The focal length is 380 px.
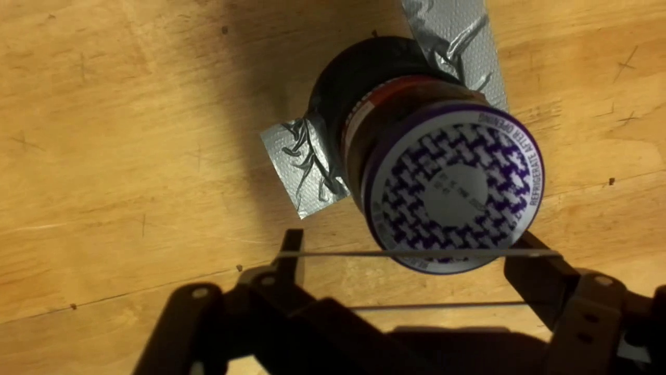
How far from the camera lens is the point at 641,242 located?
1.002 feet

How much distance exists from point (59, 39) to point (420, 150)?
228 mm

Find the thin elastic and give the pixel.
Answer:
(354, 254)

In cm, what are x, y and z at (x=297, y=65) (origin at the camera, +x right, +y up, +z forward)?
(-2.3, 7.8, 24.0)

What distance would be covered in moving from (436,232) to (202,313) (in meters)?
0.08

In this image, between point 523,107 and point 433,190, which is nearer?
point 433,190

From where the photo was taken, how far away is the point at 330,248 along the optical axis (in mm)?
292

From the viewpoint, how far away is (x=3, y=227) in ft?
0.89

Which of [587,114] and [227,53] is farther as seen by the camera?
[587,114]

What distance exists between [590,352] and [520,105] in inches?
8.46

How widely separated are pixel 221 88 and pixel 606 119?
0.26 m

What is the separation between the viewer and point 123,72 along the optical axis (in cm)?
23.5

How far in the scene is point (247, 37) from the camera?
0.761ft

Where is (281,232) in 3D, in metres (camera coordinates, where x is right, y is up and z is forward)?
(-0.039, -0.031, 0.284)

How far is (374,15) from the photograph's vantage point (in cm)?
23.2

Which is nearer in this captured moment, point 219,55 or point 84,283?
point 219,55

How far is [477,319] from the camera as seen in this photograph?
0.33 m

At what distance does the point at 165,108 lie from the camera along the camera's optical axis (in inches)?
9.65
